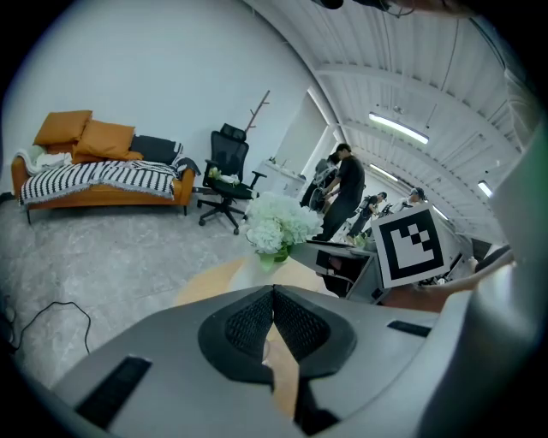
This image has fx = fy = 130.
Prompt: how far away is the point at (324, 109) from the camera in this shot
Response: about 2.44 meters

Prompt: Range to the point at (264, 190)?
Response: about 2.27 meters

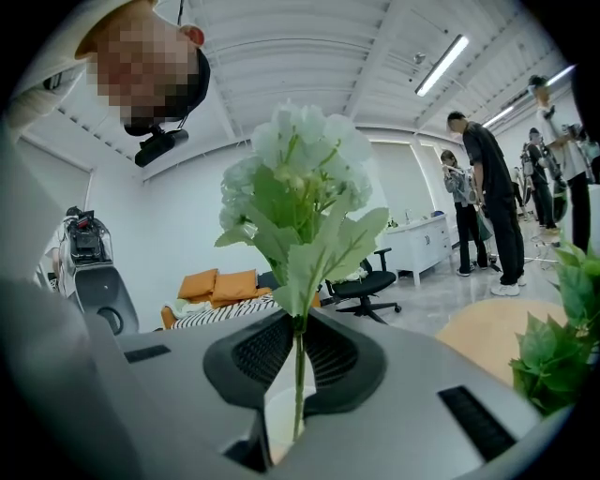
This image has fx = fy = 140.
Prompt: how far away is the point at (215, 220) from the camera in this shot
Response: about 1.84 meters

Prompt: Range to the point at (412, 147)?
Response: about 2.37 meters

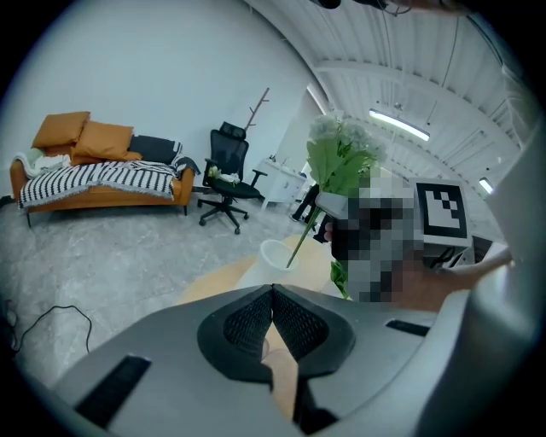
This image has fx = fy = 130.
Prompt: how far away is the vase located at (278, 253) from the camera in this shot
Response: about 0.27 meters

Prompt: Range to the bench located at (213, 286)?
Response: about 0.35 meters

